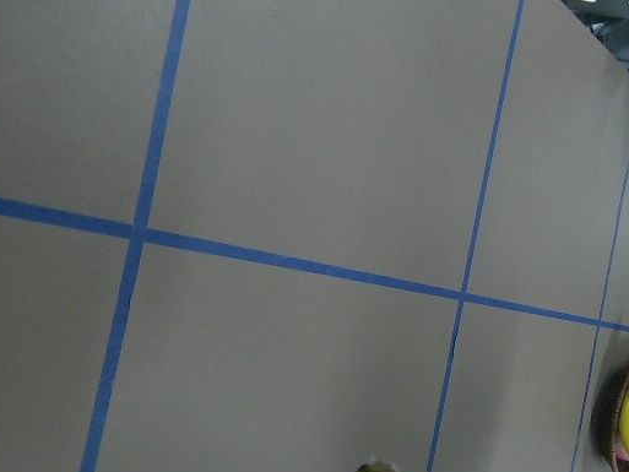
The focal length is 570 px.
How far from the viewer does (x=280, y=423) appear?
1.600 ft

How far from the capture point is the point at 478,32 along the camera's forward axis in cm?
61.9

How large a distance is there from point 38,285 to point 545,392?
705 mm

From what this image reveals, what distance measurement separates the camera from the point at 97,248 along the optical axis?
37.4 cm

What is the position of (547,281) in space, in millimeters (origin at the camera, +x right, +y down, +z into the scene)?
(324, 63, 779)

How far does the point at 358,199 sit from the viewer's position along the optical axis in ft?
1.72

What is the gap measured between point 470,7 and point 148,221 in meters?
0.42

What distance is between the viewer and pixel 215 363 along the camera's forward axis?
0.44 meters

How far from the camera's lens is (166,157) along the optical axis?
0.40m

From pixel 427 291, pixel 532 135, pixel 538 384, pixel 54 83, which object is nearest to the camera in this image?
pixel 54 83

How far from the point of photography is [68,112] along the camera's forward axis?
0.36m

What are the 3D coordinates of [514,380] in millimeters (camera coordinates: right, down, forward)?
(267, 193, 744)

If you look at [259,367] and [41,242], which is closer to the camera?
[41,242]

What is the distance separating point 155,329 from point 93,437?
8.1 cm

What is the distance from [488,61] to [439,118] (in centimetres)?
10.8

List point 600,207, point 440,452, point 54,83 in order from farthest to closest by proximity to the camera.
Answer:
point 600,207 → point 440,452 → point 54,83

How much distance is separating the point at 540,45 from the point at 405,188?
30.1cm

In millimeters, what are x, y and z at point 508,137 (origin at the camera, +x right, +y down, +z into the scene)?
(232, -117, 677)

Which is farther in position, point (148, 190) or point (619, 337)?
point (619, 337)

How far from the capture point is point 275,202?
0.46 metres

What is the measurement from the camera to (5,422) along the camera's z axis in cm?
34.7

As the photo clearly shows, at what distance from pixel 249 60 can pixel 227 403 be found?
0.874 feet
